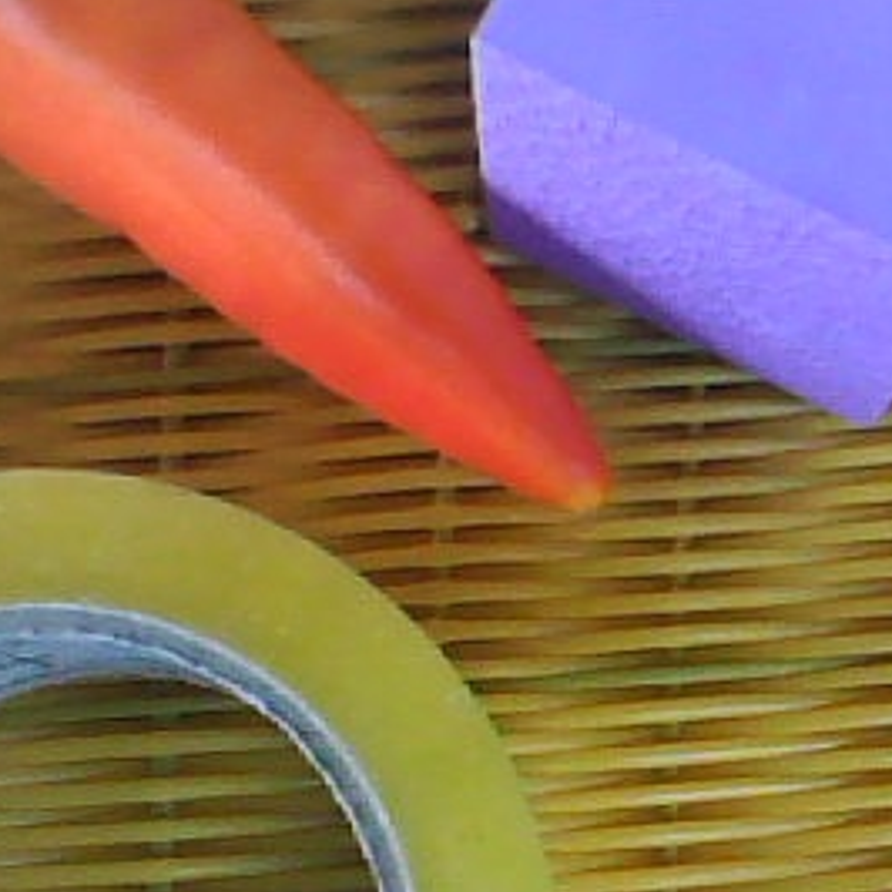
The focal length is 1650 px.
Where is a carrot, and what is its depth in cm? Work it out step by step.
Location: (35, 18)
Edge pixels: (103, 221), (243, 8)
Span in pixels = √((243 - 103)² + (221 - 8)²) = 255 px
True span ≈ 3.1 cm
Distance = focal length × true span / span in pixels = 1650 × 3.1 / 255 = 20.1 cm
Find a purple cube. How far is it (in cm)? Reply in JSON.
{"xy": [779, 105], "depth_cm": 17.3}
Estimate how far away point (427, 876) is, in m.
0.17
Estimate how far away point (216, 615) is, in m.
0.17
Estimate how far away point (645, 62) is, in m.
0.17
